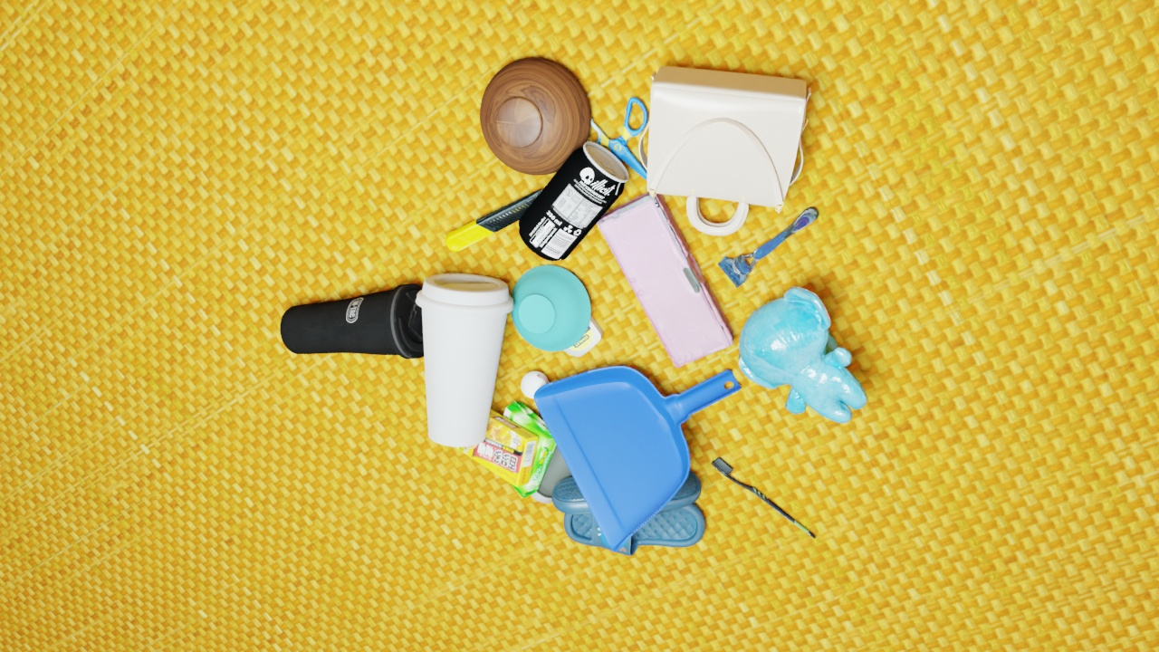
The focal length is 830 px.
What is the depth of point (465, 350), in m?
1.079
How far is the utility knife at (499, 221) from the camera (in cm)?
112.2
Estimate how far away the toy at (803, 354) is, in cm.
105.9
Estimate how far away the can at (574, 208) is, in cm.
105.9
